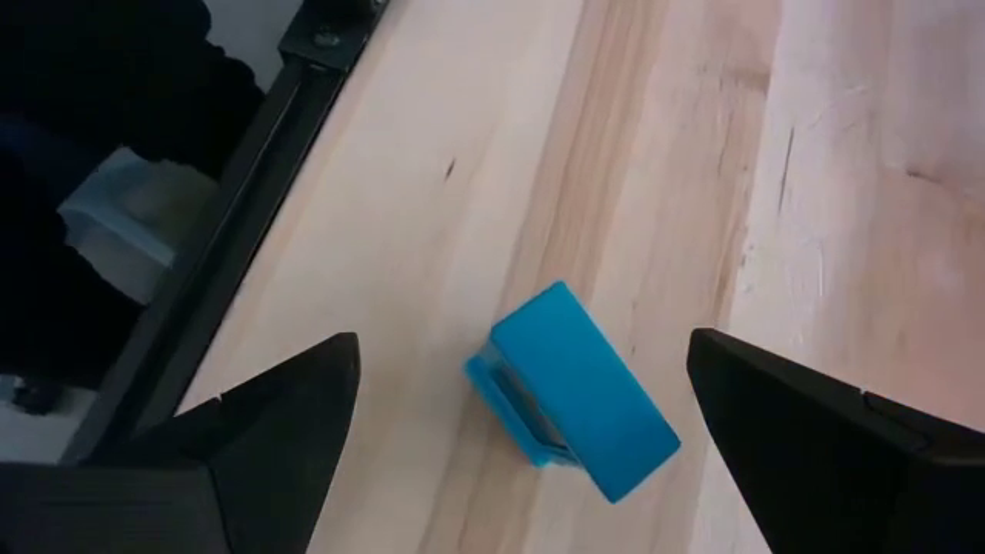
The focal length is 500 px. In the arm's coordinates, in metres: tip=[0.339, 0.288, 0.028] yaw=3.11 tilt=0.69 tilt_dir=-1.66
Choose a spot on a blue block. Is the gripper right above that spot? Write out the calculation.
Blue block: at (582, 391)
Where the gripper would land: (539, 362)
Offset right in the image ≈ 0.003 m
Offset up in the image ≈ -0.008 m
Image right, in the arm's axes = (cos(yaw), sin(yaw)) = (cos(3.11), sin(3.11)) = (-1.000, 0.032)
Image up, in the arm's axes = (-sin(yaw), cos(yaw)) = (-0.032, -1.000)
Move = offset right · image right + offset up · image up = 0.003 · (-1.000, 0.032) + (-0.008) · (-0.032, -1.000) = (-0.003, 0.008) m
Goal = tip + move = (0.339, 0.288) + (-0.003, 0.008) = (0.336, 0.296) m
Distance to move = √((-0.003)² + 0.008²) = 0.009 m
Lined up (within 0.02 m)? 0.009 < 0.02, so yes
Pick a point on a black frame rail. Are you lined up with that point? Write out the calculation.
Black frame rail: at (231, 263)
Where the gripper would land: (539, 362)
Offset right in the image ≈ -0.085 m
Offset up in the image ≈ 0.032 m
Image right, in the arm's axes = (cos(yaw), sin(yaw)) = (cos(3.11), sin(3.11)) = (-1.000, 0.032)
Image up, in the arm's axes = (-sin(yaw), cos(yaw)) = (-0.032, -1.000)
Move = offset right · image right + offset up · image up = -0.085 · (-1.000, 0.032) + 0.032 · (-0.032, -1.000) = (0.084, -0.035) m
Goal = tip + move = (0.339, 0.288) + (0.084, -0.035) = (0.423, 0.253) m
Distance to move = √(0.084² + (-0.035)²) = 0.091 m
Lined up (within 0.02 m)? 0.091 ≥ 0.02, so no
